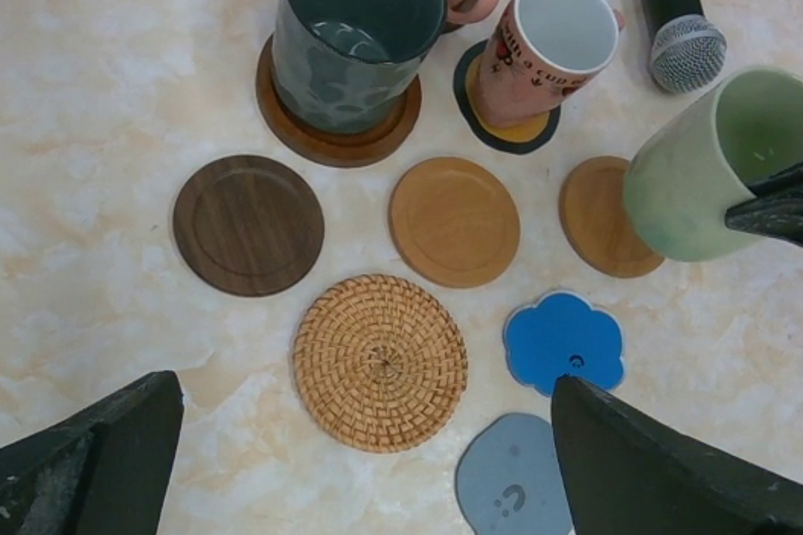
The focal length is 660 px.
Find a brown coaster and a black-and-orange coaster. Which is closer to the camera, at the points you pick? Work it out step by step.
Brown coaster: pixel (380, 354), depth ≈ 39.7 cm
Black-and-orange coaster: pixel (518, 139), depth ≈ 46.3 cm
Comparison: 39.7 < 46.3
Answer: brown coaster
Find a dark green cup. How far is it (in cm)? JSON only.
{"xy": [361, 6], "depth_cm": 40.5}
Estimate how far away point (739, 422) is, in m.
0.453
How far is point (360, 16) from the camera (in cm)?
41.3
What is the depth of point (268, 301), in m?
0.393
